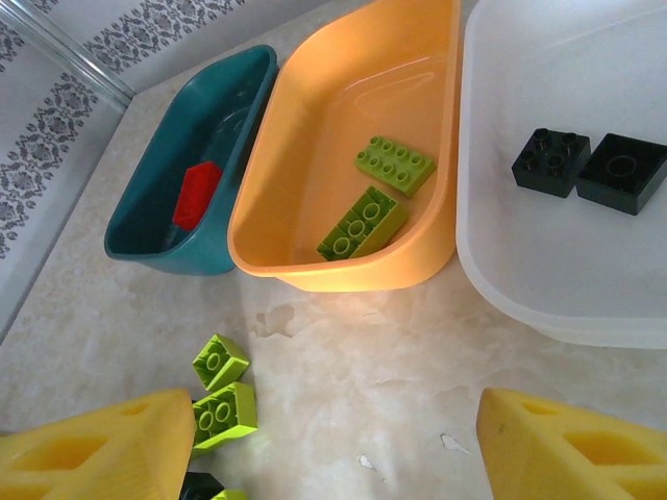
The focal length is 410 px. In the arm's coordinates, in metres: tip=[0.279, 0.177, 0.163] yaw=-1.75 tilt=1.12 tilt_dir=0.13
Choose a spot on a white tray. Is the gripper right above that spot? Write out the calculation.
White tray: at (573, 266)
Where the gripper would land: (499, 466)
Error right in the picture: about 0.061 m
Error up in the picture: about 0.093 m
Picture right, in the arm's axes = (cos(yaw), sin(yaw)) = (cos(-1.75), sin(-1.75)) = (-0.178, -0.984)
Picture up, in the arm's axes = (-sin(yaw), cos(yaw)) = (0.984, -0.178)
Move = error right * picture right + error up * picture up = 0.061 * (-0.178, -0.984) + 0.093 * (0.984, -0.178) = (0.081, -0.077) m
Goal = tip + move = (0.279, 0.177) + (0.081, -0.077) = (0.360, 0.100) m
Length of the move = sqrt(0.081^2 + (-0.077)^2) = 0.112 m
Lined up (within 0.02 m)? 0.112 >= 0.02, so no
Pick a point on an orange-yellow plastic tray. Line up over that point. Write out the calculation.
Orange-yellow plastic tray: at (378, 73)
Where the gripper would land: (499, 466)
Error right in the picture: about -0.033 m
Error up in the picture: about 0.329 m
Picture right, in the arm's axes = (cos(yaw), sin(yaw)) = (cos(-1.75), sin(-1.75)) = (-0.178, -0.984)
Picture up, in the arm's axes = (-sin(yaw), cos(yaw)) = (0.984, -0.178)
Move = error right * picture right + error up * picture up = -0.033 * (-0.178, -0.984) + 0.329 * (0.984, -0.178) = (0.330, -0.026) m
Goal = tip + move = (0.279, 0.177) + (0.330, -0.026) = (0.609, 0.151) m
Length of the move = sqrt(0.330^2 + (-0.026)^2) = 0.331 m
Lined up to begin with (within 0.02 m)? 0.331 >= 0.02, so no
